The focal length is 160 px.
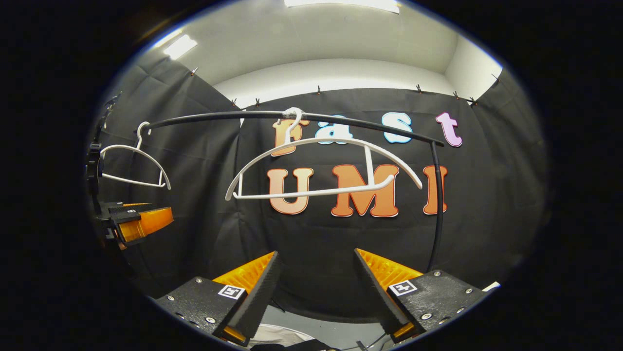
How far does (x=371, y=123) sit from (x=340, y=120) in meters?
0.073

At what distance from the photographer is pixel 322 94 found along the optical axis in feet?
3.397

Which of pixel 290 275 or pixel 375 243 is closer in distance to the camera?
pixel 375 243

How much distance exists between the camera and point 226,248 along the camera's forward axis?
2.880ft

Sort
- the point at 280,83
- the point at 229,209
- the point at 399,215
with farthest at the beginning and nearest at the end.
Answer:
1. the point at 280,83
2. the point at 229,209
3. the point at 399,215

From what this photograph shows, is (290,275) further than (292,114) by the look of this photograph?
Yes

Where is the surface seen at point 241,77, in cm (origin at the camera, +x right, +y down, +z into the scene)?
(-124.1, -196.9, 192.3)

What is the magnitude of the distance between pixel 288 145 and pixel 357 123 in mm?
159

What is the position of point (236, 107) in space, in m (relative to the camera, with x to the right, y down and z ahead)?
(-0.697, -0.731, 1.146)

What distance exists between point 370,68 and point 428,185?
1.923 meters

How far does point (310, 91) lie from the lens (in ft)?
3.552

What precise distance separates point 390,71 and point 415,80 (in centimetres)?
37.2

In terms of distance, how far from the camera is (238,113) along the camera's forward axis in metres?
0.269

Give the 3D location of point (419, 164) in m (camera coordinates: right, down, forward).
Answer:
(0.598, -0.092, 0.730)

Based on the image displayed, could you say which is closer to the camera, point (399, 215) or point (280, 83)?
point (399, 215)

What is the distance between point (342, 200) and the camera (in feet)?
2.787

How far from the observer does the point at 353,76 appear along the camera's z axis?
5.101 feet

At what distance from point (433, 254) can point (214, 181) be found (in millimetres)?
1219

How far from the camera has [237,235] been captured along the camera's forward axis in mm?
971

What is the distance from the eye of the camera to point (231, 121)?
1.089m

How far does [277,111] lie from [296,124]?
0.054 metres

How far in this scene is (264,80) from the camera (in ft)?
5.975

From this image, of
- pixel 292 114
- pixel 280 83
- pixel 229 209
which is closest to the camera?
pixel 292 114
